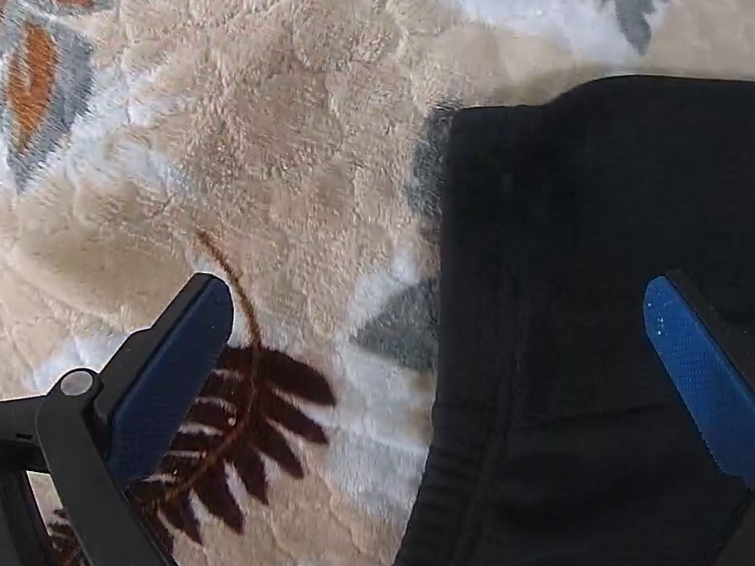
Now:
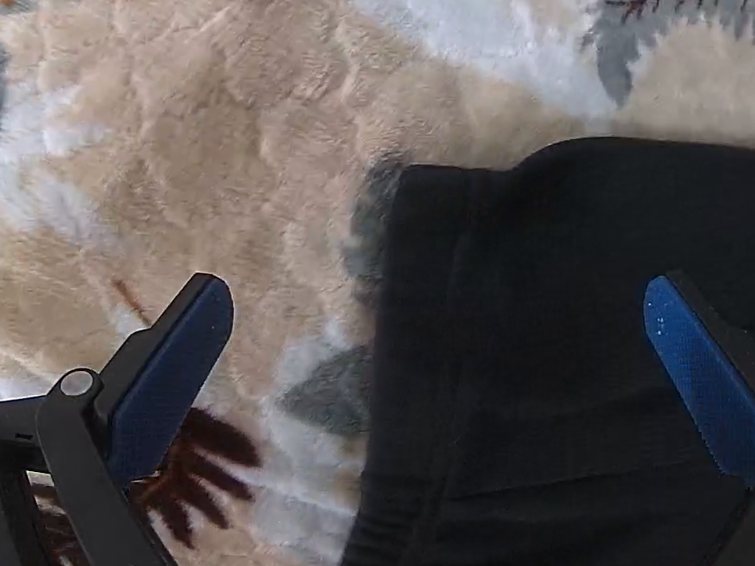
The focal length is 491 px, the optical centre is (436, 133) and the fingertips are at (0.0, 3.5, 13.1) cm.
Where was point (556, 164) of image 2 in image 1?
[588, 101]
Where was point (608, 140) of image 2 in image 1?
[634, 78]
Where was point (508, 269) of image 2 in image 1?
[553, 196]
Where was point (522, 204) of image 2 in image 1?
[558, 138]
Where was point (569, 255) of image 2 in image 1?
[607, 183]
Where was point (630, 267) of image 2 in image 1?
[662, 196]
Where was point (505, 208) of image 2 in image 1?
[543, 142]
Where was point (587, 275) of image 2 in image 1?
[626, 202]
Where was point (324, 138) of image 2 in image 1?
[383, 93]
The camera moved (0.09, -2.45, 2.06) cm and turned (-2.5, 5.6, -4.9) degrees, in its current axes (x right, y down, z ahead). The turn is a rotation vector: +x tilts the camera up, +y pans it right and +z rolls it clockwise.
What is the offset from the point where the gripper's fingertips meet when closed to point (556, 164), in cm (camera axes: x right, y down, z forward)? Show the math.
In image 1: (588, 101)
Lens distortion: small
Without the rotation = (588, 101) rotated by (2.5, -5.6, 4.9) degrees = (540, 91)
Shift in y = 91 - 164 = -73 px
Pixels from centre = 91 - 133 = -42 px
Depth = (focal length * move down - pixels from centre * move ahead) / shift = (491 * (-2.45) - (-42) * 2.06) / (-73) = (-1202.95 - (-86.52)) / (-73) = -1116.43 / (-73) = 15.3 cm
Right of the camera = (x - centre x) * depth / focal length = (556 - 436) * 15.3 / 491 = 3.7 cm
Down from the camera = (y - centre y) * depth / focal length = (164 - 133) * 15.3 / 491 = 1.0 cm
From the fingertips = (right, down, depth) - fingertips = (3.7, 1.0, 15.3) - (0.0, 3.5, 13.1) = (3.7, -2.5, 2.2) cm
Between the fingers? no
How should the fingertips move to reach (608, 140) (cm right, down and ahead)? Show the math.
In image 1: (634, 78)
Lens distortion: small
Without the rotation = (634, 78) rotated by (2.5, -5.6, 4.9) degrees = (586, 73)
Shift in y = 73 - 140 = -67 px
Pixels from centre = 73 - 133 = -60 px
Depth = (focal length * move down - pixels from centre * move ahead) / shift = (491 * (-2.45) - (-60) * 2.06) / (-67) = (-1202.95 - (-123.6)) / (-67) = -1079.35 / (-67) = 16.1 cm
Right of the camera ≈ 5.9 cm
Down from the camera ≈ 0.2 cm
From the fingertips = (right, down, depth) - fingertips = (5.9, 0.2, 16.1) - (0.0, 3.5, 13.1) = (5.9, -3.3, 3.0) cm
Between the fingers? no
